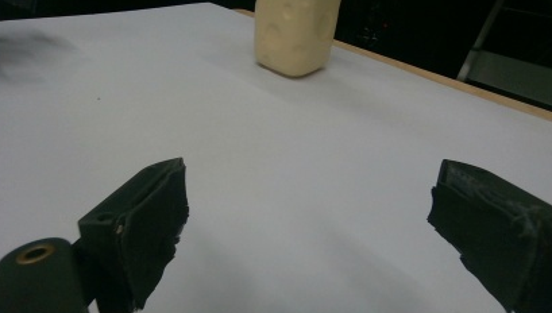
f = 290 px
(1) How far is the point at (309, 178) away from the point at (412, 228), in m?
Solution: 0.08 meters
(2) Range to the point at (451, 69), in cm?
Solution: 155 centimeters
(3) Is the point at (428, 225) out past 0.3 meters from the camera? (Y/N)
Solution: N
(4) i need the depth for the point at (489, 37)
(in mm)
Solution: 1378 millimeters
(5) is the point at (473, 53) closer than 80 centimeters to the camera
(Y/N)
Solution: N
